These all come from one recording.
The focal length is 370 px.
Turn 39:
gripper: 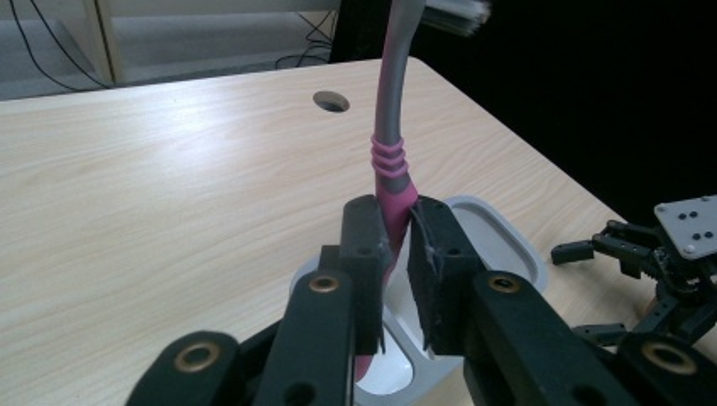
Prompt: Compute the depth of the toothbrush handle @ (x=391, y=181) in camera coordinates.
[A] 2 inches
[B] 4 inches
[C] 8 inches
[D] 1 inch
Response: [B]

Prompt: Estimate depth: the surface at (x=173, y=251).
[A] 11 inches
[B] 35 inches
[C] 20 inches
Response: [A]

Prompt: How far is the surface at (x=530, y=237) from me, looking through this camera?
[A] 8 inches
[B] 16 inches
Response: [B]

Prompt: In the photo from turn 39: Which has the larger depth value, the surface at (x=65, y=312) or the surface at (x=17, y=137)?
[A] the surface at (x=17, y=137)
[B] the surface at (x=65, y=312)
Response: [A]

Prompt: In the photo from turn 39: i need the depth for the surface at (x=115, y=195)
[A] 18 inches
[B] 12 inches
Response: [B]

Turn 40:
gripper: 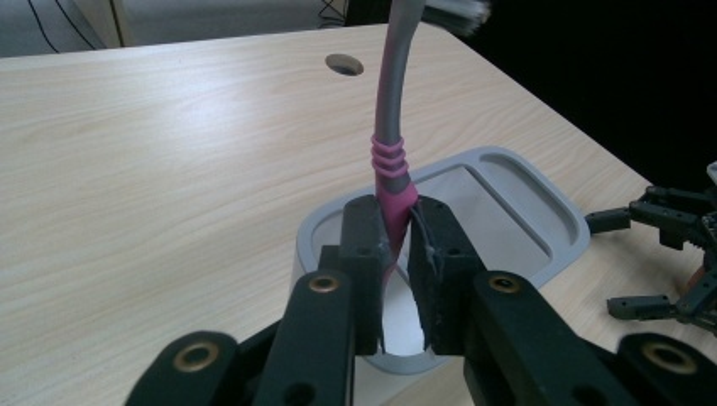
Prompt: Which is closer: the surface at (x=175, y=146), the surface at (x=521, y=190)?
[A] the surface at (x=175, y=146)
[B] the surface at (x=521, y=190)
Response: [B]

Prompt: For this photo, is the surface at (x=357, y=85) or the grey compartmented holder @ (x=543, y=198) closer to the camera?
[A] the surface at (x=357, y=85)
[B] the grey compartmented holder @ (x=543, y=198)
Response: [B]

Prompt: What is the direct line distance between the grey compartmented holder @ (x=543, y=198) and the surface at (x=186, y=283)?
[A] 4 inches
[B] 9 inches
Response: [B]

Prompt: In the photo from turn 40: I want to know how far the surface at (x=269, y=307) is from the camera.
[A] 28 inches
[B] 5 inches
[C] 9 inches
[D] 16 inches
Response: [C]

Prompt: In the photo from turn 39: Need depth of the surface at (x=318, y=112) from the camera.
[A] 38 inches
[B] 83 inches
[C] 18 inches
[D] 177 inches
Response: [C]

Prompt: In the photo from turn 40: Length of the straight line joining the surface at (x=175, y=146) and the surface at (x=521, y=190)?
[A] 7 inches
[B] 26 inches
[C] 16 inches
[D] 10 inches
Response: [D]

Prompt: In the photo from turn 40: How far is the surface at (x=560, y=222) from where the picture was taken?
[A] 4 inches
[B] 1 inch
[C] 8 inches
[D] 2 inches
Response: [C]

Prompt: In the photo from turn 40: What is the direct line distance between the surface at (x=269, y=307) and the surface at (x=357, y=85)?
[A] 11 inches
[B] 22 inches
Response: [A]

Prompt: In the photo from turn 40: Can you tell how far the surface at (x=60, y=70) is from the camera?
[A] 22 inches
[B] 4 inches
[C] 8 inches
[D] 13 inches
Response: [D]

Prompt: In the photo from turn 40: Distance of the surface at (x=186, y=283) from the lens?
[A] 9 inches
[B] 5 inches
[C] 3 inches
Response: [A]

